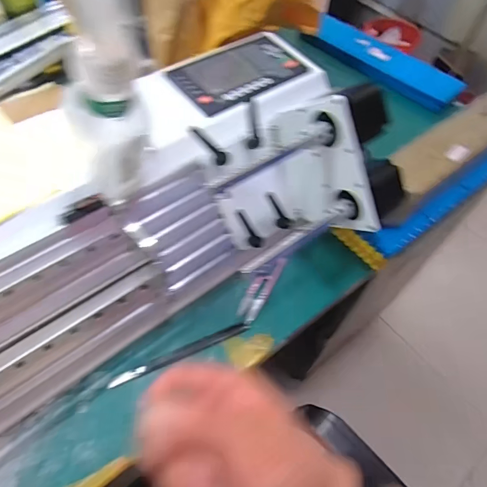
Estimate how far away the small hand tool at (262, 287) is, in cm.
46.6
